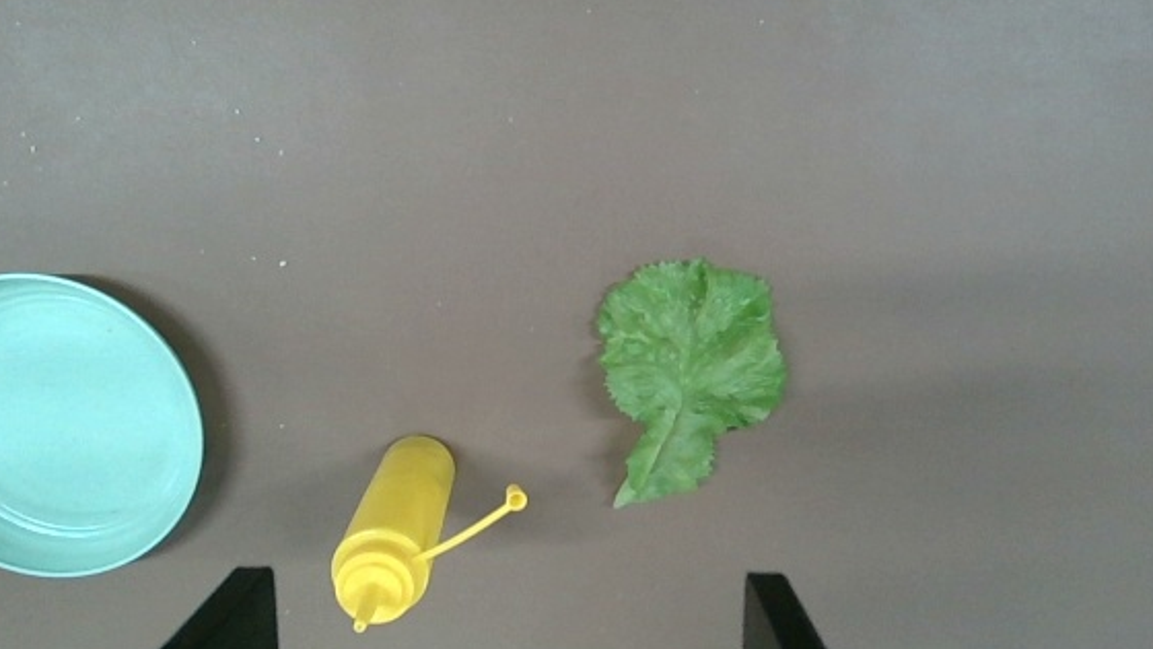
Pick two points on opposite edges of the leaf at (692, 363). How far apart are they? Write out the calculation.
Physical size ≈ 14.0 cm
Edge pixels: (682, 262), (704, 479)
Size in pixels = sqrt((704 - 682)^2 + (479 - 262)^2) = 218 px
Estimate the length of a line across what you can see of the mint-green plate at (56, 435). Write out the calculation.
Physical size ≈ 19.4 cm
Edge pixels: (55, 279), (55, 575)
Size in pixels = 575 - 279 = 296 px
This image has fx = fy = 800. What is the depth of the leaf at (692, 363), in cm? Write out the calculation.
Depth = focal length * physical size / size in pixels = 800 * 14.0 / 218 = 51.4 cm
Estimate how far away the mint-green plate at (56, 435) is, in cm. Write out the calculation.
Depth = focal length * physical size / size in pixels = 800 * 19.4 / 296 = 52.4 cm
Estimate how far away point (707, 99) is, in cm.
48.1
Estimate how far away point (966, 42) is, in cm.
47.5
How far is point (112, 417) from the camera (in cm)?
51.0
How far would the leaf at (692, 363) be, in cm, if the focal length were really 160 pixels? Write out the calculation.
Depth = focal length * physical size / size in pixels = 160 * 14.0 / 218 = 10.3 cm
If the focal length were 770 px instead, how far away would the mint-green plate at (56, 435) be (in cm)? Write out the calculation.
Depth = focal length * physical size / size in pixels = 770 * 19.4 / 296 = 50.5 cm
